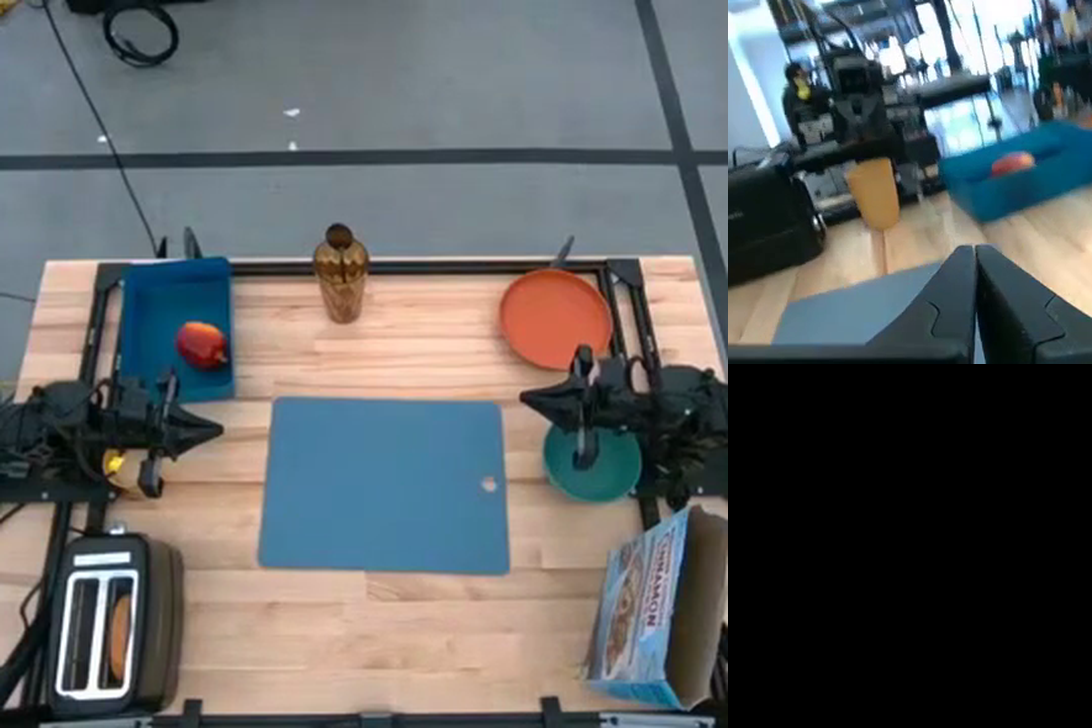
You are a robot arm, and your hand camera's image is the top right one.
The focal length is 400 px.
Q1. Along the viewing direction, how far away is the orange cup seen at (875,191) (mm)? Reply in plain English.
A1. The orange cup seen at (875,191) is at a depth of 652 millimeters.

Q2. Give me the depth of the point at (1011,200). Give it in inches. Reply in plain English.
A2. From the viewpoint of this photo, the point at (1011,200) is 22.6 inches away.

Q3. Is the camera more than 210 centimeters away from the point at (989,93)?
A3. no

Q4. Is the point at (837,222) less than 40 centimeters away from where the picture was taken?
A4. no

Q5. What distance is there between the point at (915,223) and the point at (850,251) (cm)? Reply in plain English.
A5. The estimated distance from the point at (850,251) to the point at (915,223) is 11.2 centimeters.

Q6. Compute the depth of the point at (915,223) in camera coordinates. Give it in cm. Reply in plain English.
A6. From where the picture was taken, the point at (915,223) is about 65.5 centimeters away.

